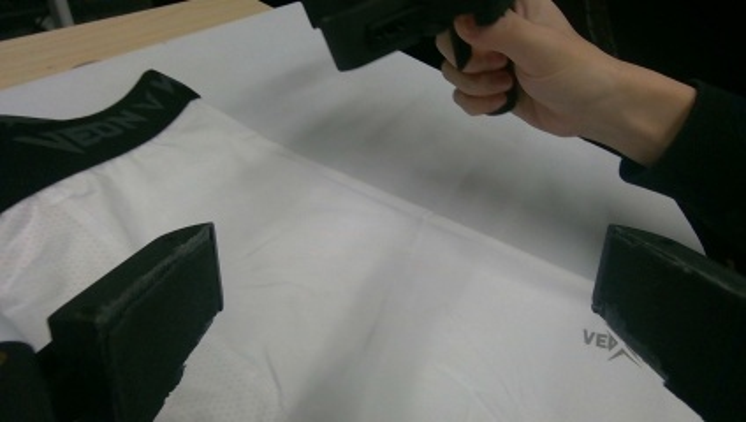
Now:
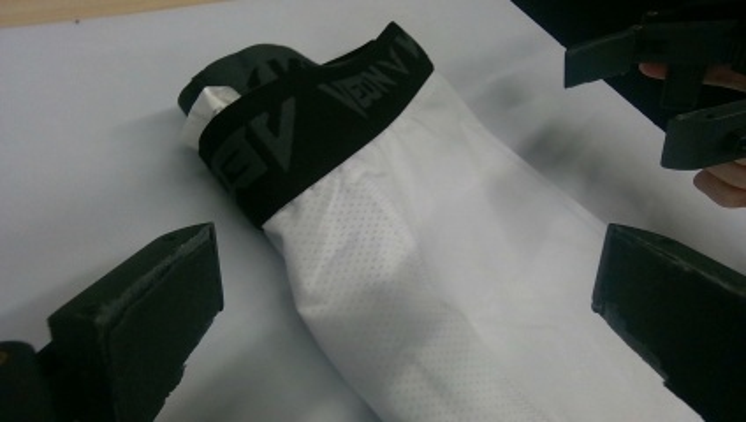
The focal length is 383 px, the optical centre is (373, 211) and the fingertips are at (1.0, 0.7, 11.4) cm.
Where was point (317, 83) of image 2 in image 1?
[14, 137]
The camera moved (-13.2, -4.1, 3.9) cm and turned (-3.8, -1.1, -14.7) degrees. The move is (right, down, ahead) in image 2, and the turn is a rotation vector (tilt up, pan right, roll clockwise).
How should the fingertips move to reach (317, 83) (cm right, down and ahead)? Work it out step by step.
Same point in image 1: (14, 137)
Lens distortion: small
Without the rotation = (14, 137) rotated by (3.8, 1.1, 14.7) degrees = (53, 23)
Parallax in x = 53 - 317 = -264 px
Pixels from centre = 53 - 373 = -320 px
Depth = (focal length * move right - pixels from centre * move ahead) / parallax = (383 * (-13.2) - (-320) * 3.9) / (-264) = (-5055.6 - (-1248)) / (-264) = -3807.6 / (-264) = 14.4 cm
Right of the camera = (x - centre x) * depth / focal length = (317 - 373) * 14.4 / 383 = -2.1 cm
Down from the camera = (y - centre y) * depth / focal length = (83 - 211) * 14.4 / 383 = -4.8 cm
From the fingertips = (right, down, depth) - fingertips = (-2.1, -4.8, 14.4) - (1.0, 0.7, 11.4) = (-3.1, -5.5, 3.0) cm
Is that point where the fingertips would close? no
